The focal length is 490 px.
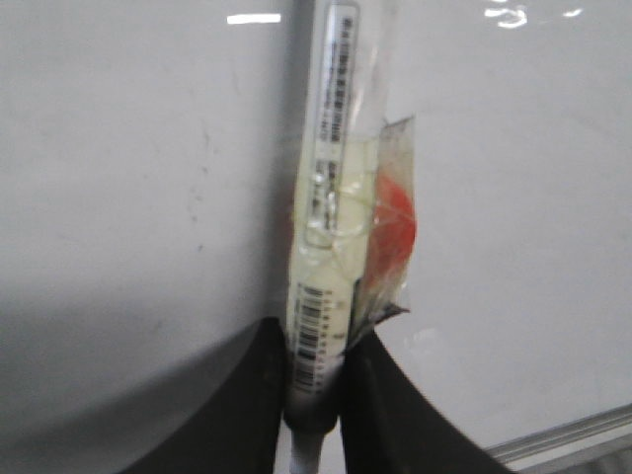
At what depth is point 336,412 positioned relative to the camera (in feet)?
0.339

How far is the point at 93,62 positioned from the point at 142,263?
0.042 metres

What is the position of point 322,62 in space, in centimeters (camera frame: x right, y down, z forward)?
(0.1, -2.8, 8.8)

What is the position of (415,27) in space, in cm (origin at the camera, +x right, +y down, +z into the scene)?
(2.1, -4.1, 10.5)

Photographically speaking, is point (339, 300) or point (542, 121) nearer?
point (339, 300)

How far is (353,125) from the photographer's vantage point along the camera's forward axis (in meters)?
0.089

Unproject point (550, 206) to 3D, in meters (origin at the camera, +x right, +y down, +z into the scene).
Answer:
(0.065, -0.003, 0.135)

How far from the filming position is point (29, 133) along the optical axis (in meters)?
0.091

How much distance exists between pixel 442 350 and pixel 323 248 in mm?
72

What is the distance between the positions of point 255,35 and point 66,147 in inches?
1.65

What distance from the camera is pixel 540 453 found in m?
0.179

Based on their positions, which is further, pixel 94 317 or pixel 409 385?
pixel 94 317

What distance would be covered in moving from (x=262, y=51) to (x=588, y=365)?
0.153 m

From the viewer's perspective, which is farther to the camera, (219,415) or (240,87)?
(240,87)

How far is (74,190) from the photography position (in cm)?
9.7

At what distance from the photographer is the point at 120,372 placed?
116mm

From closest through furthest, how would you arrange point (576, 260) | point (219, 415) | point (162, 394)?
point (219, 415) < point (162, 394) < point (576, 260)

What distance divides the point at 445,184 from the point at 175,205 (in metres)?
0.066

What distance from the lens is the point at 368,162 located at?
0.092 m

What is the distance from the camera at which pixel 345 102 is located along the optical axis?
8.8 cm

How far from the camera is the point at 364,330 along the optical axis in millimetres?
106

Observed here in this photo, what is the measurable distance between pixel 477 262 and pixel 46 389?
0.112 metres

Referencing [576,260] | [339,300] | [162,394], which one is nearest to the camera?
[339,300]
